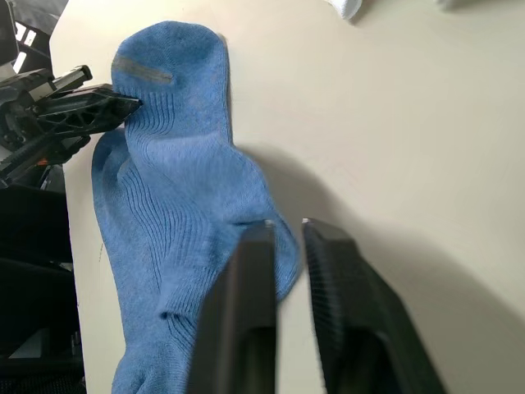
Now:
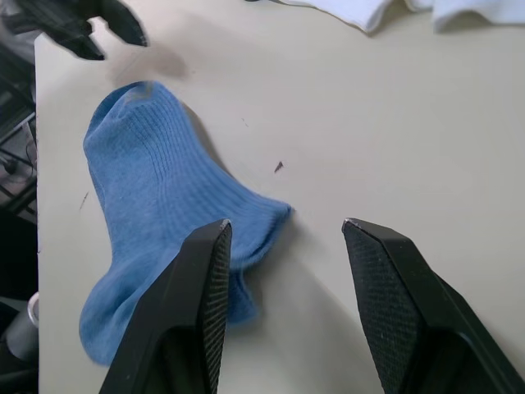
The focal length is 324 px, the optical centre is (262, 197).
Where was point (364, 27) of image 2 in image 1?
[342, 13]
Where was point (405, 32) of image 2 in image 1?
[401, 16]
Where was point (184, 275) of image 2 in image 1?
on the gripper
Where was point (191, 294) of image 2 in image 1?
on the gripper
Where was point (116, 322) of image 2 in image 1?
out of view
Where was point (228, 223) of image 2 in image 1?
on the gripper
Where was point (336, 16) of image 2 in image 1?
out of view
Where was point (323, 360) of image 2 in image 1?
out of view
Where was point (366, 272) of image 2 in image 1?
on the gripper
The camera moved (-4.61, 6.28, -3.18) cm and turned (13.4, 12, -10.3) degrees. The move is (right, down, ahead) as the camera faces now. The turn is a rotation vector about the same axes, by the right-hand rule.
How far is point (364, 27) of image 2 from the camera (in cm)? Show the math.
Match in image 1: (342, 13)
Lens distortion: small
Without the rotation = (342, 13) rotated by (-13.4, -12, 10.3) degrees = (290, 116)
Disparity in y = 116 − 27 = 89 px
Pixels from centre = 116 − 197 = -81 px
Depth = (focal length × move down − pixels from centre × move ahead) / disparity = (324 × 6.28 − (-81) × (-3.18)) / 89 = (2034.72 − 257.58) / 89 = 1777.14 / 89 = 20.0 cm
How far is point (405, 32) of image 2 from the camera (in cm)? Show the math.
Match in image 1: (401, 16)
Lens distortion: small
Without the rotation = (401, 16) rotated by (-13.4, -12, 10.3) degrees = (337, 131)
Disparity in y = 131 − 32 = 99 px
Pixels from centre = 131 − 197 = -66 px
Depth = (focal length × move down − pixels from centre × move ahead) / disparity = (324 × 6.28 − (-66) × (-3.18)) / 99 = (2034.72 − 209.88) / 99 = 1824.84 / 99 = 18.4 cm
